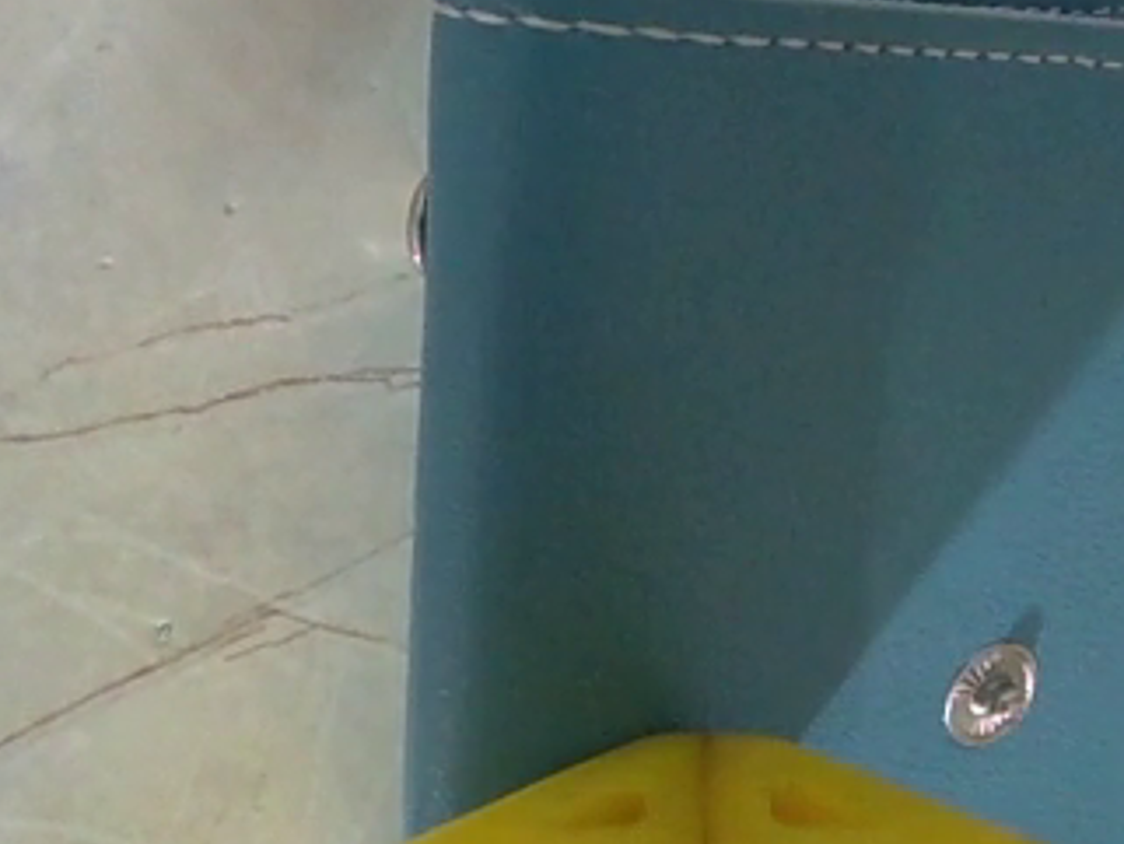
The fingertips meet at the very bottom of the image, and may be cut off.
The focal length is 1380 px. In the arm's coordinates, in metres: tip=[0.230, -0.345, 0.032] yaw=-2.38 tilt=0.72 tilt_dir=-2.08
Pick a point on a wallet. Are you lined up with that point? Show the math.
Wallet: at (849, 288)
Spot straight below the gripper: (582, 723)
Gap right in the image ≈ 0.010 m
Gap up in the image ≈ 0.036 m
Image right, in the arm's axes = (cos(yaw), sin(yaw)) = (cos(-2.38), sin(-2.38)) = (-0.724, -0.690)
Image up, in the arm's axes = (-sin(yaw), cos(yaw)) = (0.690, -0.724)
Move = gap right × image right + gap up × image up = 0.010 × (-0.724, -0.690) + 0.036 × (0.690, -0.724) = (0.018, -0.033) m
New position = tip + move = (0.230, -0.345) + (0.018, -0.033) = (0.248, -0.378) m
Distance to move = √(0.018² + (-0.033)²) = 0.038 m
Lined up (within 0.02 m)? 0.038 ≥ 0.02, so no
